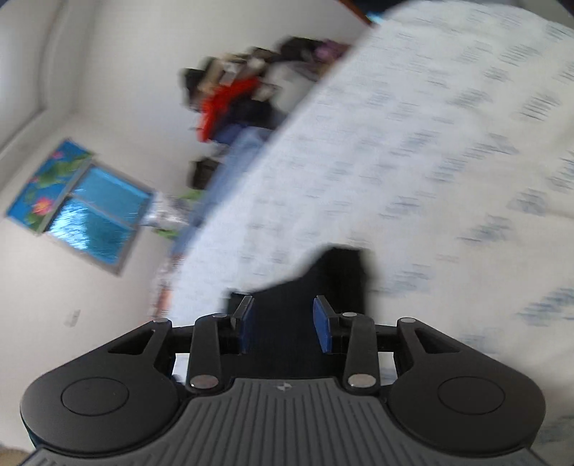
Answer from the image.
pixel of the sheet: (449, 161)
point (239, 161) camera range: 1.22m
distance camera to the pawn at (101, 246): pawn not found
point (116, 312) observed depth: 2.06m
